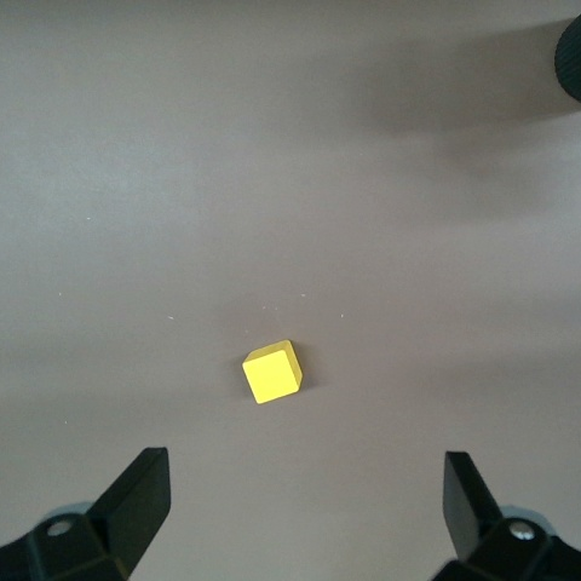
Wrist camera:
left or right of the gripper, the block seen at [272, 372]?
Left.
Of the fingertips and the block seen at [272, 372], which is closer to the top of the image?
The block seen at [272, 372].
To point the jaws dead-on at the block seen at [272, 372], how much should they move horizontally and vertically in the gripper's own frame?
Left: 0.059m and down: 0.063m.
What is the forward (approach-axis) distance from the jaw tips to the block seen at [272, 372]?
0.329m.
